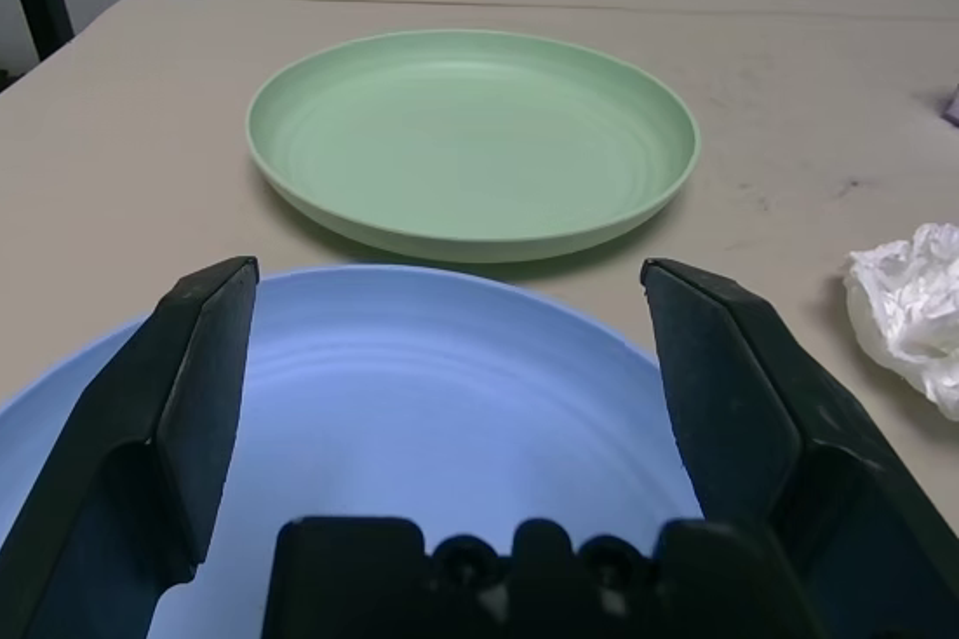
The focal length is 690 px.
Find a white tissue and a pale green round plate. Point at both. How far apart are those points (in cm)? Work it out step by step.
White tissue: at (902, 282), depth ≈ 21.1 cm
Pale green round plate: at (446, 143), depth ≈ 31.7 cm
Offset across the image ≈ 14.7 cm
Depth offset = 31.7 − 21.1 = 10.6 cm
Distance = √(offset across the image² + depth offset²) = √(14.7² + 10.6²) = 18.1 cm
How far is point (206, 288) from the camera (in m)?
0.107
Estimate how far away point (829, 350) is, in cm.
21.6
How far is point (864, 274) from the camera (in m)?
0.209
